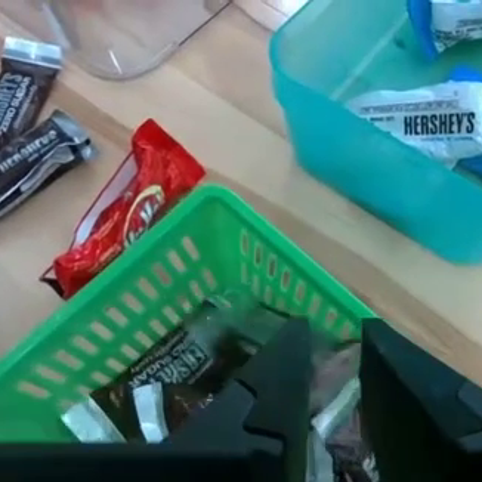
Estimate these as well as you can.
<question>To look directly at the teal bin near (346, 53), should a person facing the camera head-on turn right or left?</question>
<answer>Left</answer>
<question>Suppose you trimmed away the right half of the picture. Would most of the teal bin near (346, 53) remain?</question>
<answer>No</answer>
